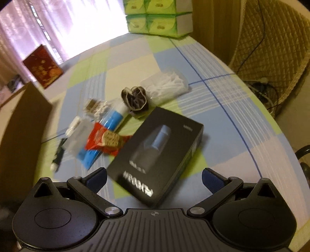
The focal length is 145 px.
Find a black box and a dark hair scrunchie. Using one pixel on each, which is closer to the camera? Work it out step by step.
Black box: pixel (159, 155), depth ~ 18.5 cm
Dark hair scrunchie: pixel (135, 99), depth ~ 25.0 cm
Comparison: 18.5 < 25.0
Closer: black box
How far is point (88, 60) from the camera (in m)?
0.469
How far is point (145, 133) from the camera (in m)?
0.206
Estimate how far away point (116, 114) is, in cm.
26.5
